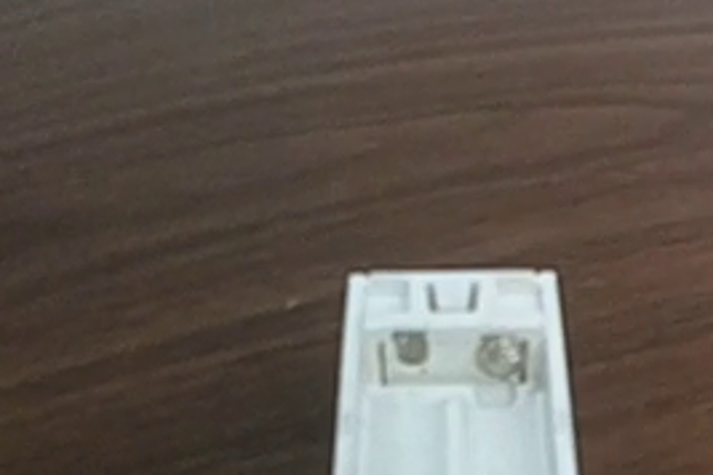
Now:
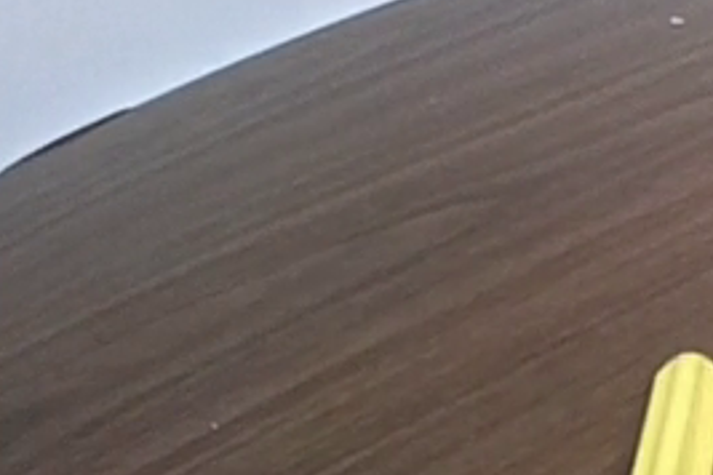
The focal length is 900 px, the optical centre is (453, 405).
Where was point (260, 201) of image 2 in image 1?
[384, 33]
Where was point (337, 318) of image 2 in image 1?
[473, 203]
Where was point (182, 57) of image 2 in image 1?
out of view
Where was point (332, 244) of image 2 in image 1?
[473, 107]
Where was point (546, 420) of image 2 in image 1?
out of view
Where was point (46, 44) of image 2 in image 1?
out of view
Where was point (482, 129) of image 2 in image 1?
[663, 26]
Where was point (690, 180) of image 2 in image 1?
out of view
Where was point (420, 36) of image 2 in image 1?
out of view
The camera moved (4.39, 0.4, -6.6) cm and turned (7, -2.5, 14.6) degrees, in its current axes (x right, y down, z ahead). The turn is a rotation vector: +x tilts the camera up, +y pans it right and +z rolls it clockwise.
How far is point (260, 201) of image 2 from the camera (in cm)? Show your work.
In image 1: (384, 33)
Lens distortion: too large to triangulate
Depth ≈ 36.4 cm
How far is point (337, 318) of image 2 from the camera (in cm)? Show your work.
In image 1: (473, 203)
Lens distortion: small
Corrected for the turn = (473, 203) rotated by (-7, 2.5, -14.6) degrees = (474, 311)
Shift in x = 474 - 337 = 137 px
Pixels from centre = 474 - 453 = 21 px
Depth = (focal length * move right - pixels from centre * move ahead) / shift = (900 * 4.39 - 21 * (-6.6)) / 137 = (3951 - (-138.6)) / 137 = 4089.6 / 137 = 29.9 cm
